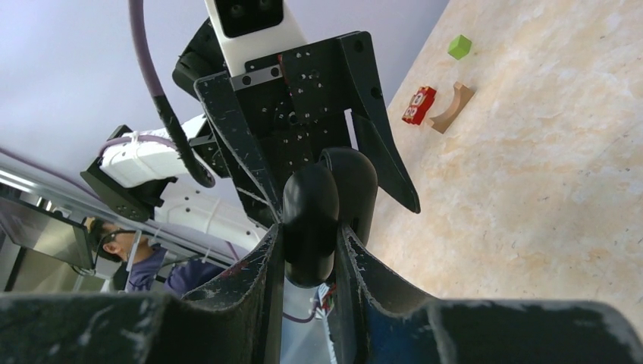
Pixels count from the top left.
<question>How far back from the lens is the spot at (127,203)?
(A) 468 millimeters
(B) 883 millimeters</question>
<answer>(A) 468 millimeters</answer>
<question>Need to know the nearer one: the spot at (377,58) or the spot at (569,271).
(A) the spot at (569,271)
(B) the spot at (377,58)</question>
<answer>(A) the spot at (569,271)</answer>
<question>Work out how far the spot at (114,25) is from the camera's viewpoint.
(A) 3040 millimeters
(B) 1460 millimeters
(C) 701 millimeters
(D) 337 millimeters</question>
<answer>(C) 701 millimeters</answer>
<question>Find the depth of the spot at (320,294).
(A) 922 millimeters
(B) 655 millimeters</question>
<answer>(B) 655 millimeters</answer>
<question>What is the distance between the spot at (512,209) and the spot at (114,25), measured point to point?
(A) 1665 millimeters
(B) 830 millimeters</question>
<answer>(B) 830 millimeters</answer>
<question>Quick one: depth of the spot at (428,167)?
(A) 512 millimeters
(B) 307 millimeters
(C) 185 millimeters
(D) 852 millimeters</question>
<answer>(A) 512 millimeters</answer>
